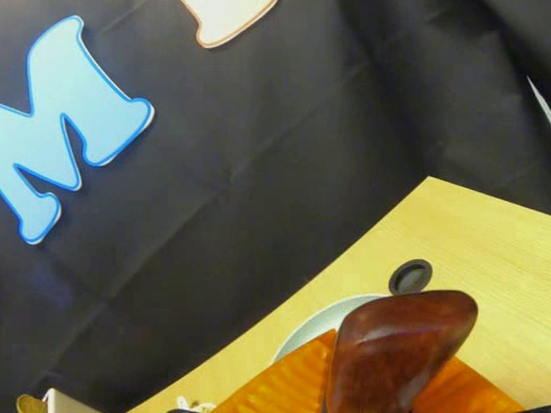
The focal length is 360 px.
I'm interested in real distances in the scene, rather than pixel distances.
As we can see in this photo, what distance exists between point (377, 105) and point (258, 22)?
0.274 m

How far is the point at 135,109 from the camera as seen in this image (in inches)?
21.22

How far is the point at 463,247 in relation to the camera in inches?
13.26

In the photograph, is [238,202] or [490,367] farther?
[238,202]

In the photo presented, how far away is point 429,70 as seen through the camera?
20.84 inches

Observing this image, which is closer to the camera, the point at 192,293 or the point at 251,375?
the point at 251,375

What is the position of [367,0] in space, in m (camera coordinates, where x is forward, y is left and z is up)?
(0.526, -0.145, 0.425)

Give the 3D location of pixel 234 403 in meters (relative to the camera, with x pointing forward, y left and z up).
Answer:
(0.091, 0.017, -0.067)

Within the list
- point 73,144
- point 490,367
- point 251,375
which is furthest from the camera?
point 73,144

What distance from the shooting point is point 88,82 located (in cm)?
51.6

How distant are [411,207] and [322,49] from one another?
34.0cm

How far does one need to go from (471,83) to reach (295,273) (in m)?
0.491

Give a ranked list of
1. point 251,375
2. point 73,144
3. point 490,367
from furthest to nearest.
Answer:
1. point 73,144
2. point 251,375
3. point 490,367

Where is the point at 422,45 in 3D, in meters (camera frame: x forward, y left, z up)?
(0.517, -0.242, 0.321)

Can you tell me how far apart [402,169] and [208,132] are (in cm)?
35.0

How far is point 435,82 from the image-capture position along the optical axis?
536 millimetres

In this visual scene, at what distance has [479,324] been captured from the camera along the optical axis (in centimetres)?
25.2

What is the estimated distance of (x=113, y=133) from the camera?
539 mm

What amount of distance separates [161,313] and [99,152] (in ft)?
1.079

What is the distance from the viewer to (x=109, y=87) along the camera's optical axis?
525 millimetres

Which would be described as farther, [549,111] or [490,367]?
[549,111]

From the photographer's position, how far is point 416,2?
1.593ft

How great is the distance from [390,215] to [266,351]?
279 millimetres
